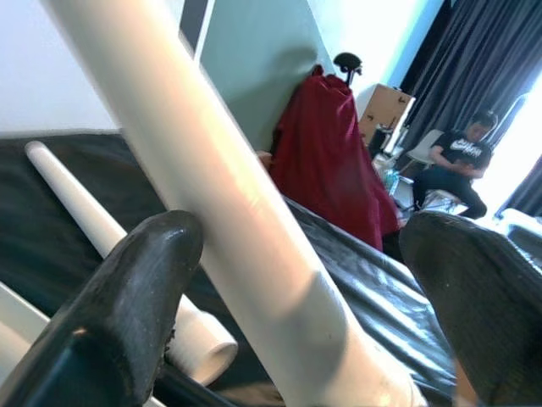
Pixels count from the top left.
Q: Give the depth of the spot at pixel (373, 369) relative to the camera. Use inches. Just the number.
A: 3.8
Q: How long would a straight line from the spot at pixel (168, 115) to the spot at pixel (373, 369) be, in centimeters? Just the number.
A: 9.3
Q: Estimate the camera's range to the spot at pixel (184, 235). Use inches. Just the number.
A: 3.3
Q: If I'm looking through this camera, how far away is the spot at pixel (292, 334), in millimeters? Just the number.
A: 93
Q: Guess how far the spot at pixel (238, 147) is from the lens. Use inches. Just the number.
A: 4.0
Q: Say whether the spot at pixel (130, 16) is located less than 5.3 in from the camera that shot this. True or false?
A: true
